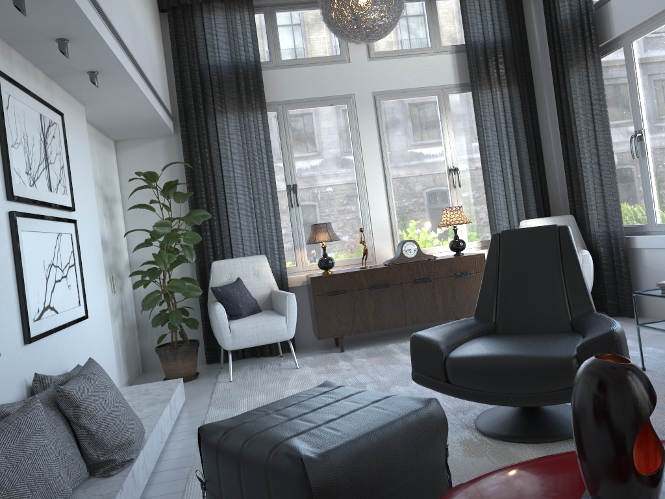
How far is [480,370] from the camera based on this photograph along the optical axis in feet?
7.35

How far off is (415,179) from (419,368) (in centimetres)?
284

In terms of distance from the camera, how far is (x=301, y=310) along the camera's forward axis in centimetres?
484

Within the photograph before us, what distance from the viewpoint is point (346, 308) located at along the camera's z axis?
14.4ft

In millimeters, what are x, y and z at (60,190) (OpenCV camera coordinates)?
(-1341, -176, 2833)

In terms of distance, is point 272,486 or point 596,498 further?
point 272,486

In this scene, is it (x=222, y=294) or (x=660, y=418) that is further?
(x=222, y=294)

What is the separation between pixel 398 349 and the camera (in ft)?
14.0

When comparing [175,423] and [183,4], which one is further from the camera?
[183,4]

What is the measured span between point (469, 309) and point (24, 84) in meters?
3.39

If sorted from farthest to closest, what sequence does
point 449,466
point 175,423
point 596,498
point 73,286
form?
point 175,423 → point 73,286 → point 449,466 → point 596,498

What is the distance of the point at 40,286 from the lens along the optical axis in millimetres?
2426

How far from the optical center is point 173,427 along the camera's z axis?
3067mm

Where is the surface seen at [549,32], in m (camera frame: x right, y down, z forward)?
(1.84, -1.65, 4.89)

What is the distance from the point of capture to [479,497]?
1.26m

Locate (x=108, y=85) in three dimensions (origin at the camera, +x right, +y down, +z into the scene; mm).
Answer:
(-1246, -782, 3196)

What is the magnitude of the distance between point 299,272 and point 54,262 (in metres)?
2.44

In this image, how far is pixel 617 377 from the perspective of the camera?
102 centimetres

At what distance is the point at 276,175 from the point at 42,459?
340cm

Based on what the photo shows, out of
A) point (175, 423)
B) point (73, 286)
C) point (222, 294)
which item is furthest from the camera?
point (222, 294)

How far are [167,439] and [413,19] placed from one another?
3.93 metres

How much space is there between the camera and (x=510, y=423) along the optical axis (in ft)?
7.73

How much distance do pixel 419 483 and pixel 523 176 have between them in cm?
380
